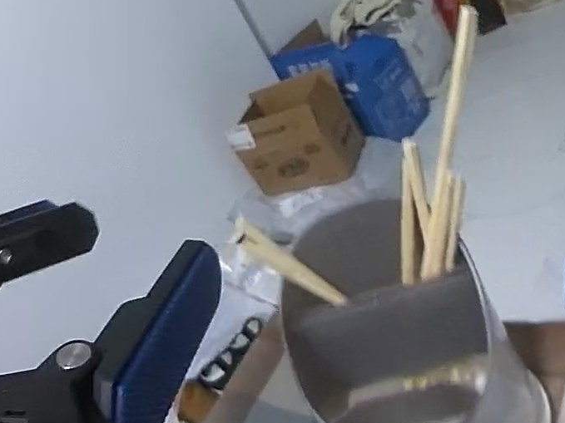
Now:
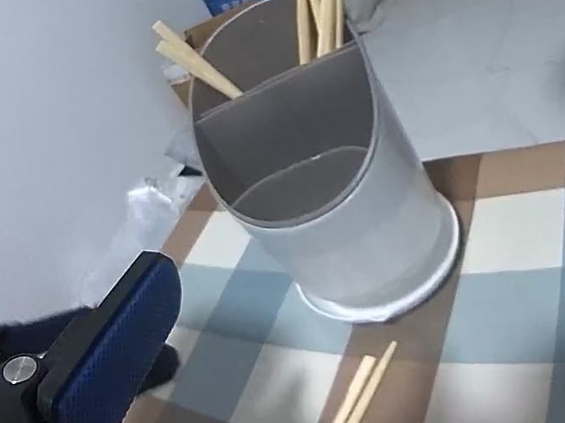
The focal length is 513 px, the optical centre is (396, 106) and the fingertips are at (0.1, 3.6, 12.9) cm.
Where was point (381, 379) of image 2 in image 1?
out of view
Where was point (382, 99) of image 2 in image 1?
[494, 330]
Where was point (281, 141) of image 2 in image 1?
[386, 352]
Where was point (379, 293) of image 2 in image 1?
out of view
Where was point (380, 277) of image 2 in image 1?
out of view
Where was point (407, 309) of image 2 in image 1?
out of view
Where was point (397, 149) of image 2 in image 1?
[505, 372]
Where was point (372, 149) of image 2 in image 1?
[483, 387]
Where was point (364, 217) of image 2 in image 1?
out of view
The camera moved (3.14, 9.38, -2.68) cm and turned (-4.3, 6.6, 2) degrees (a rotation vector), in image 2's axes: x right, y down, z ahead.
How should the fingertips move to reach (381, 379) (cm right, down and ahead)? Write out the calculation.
In image 1: out of view, so can't triangulate
Depth by eye: about 26.1 cm
Right of the camera: about -0.9 cm
Down from the camera: about 15.5 cm
Offset = (right, down, depth) - fingertips = (-0.9, 15.5, 26.1) - (0.1, 3.6, 12.9) = (-1.0, 11.9, 13.2) cm
Between the fingers? no
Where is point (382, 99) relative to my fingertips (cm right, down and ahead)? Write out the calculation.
In image 1: (494, 330)
Lens distortion: too large to triangulate
Depth by eye: about 26.4 cm
Right of the camera = (x - centre x) * depth / focal length = (382 - 396) * 26.4 / 513 = -0.7 cm
Down from the camera = (y - centre y) * depth / focal length = (99 - 106) * 26.4 / 513 = -0.4 cm
Offset = (right, down, depth) - fingertips = (-0.7, -0.4, 26.4) - (0.1, 3.6, 12.9) = (-0.8, -4.0, 13.5) cm
Between the fingers? no
